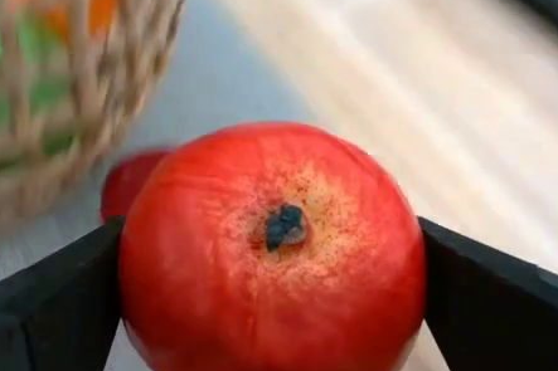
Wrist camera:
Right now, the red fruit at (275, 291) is thirty-three millimetres from the gripper tips.
